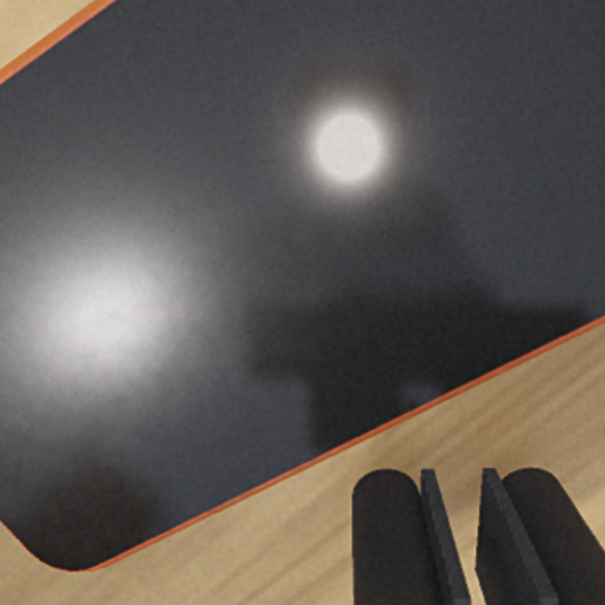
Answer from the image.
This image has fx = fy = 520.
Query: Camera distance of the point at (65,599)?
Result: Around 106 mm
Query: Depth to the phone near (334,176), please.
Result: Around 69 mm
Query: Between the point at (129,550) and the phone near (334,176), what's the distance?
Result: Around 72 mm
Query: What's the as-the-crow-flies distance from the point at (186,102) to the point at (65,599)?
Result: Around 98 mm
Query: In this picture, how far from the camera is the point at (186,102)?
Result: Around 68 mm
Query: Would you say the point at (129,550) or the point at (358,116) is farther from the camera?
Result: The point at (129,550)
